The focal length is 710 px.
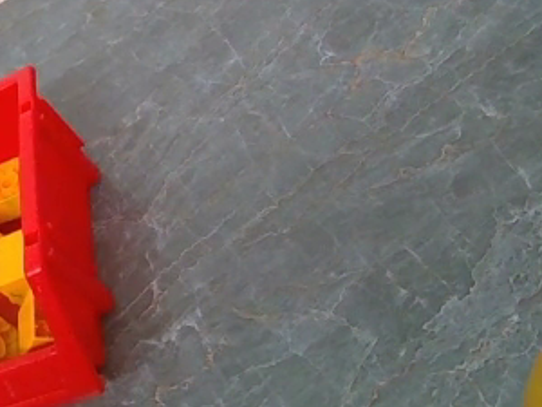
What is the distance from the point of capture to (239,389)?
33.8 cm

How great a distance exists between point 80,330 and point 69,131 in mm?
120

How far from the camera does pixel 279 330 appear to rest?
34.7cm

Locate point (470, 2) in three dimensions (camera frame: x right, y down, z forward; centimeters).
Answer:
(11.3, -11.4, 40.9)

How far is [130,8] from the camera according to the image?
515mm

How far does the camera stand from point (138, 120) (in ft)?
1.478

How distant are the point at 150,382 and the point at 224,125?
0.506 ft

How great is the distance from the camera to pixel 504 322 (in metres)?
0.317

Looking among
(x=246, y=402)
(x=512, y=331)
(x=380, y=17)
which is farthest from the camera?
(x=380, y=17)

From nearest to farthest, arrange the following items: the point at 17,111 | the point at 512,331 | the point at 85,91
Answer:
1. the point at 512,331
2. the point at 17,111
3. the point at 85,91

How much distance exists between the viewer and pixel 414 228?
351mm

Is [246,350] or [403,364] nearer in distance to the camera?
[403,364]

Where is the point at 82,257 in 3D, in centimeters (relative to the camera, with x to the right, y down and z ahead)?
(-9.8, 2.8, 36.5)

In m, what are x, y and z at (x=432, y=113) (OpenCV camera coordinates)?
(0.083, -0.048, 0.381)

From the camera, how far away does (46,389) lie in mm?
328

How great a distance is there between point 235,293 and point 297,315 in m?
0.035

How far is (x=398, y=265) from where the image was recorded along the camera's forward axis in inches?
13.56

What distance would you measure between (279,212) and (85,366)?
12.6 centimetres

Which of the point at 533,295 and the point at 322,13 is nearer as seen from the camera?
the point at 533,295

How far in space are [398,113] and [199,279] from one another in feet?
0.451

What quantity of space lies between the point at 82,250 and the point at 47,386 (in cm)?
7.4

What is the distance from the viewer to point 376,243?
1.158 ft
